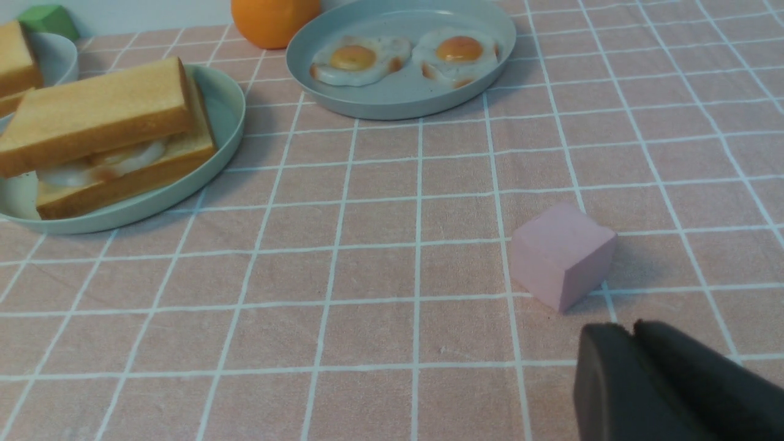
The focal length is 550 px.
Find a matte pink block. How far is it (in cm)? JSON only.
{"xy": [561, 244], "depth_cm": 26.0}
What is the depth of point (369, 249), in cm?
32.3
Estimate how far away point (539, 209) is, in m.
0.333
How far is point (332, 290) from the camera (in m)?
0.304
